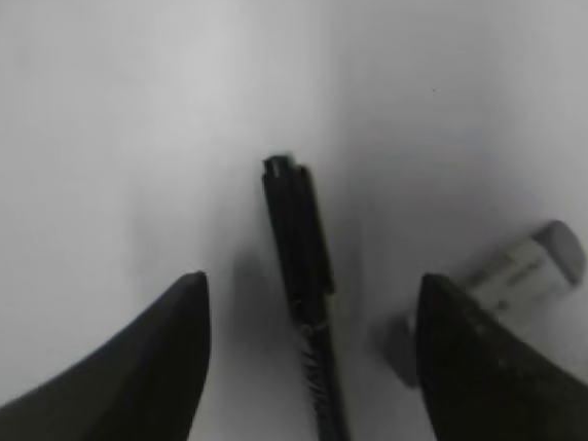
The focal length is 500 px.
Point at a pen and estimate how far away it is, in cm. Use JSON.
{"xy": [304, 286], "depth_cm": 15.0}
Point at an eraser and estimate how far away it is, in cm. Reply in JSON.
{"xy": [523, 268], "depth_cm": 15.2}
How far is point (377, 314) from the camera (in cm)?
15.8
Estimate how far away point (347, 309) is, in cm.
15.8
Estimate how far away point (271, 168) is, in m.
0.14
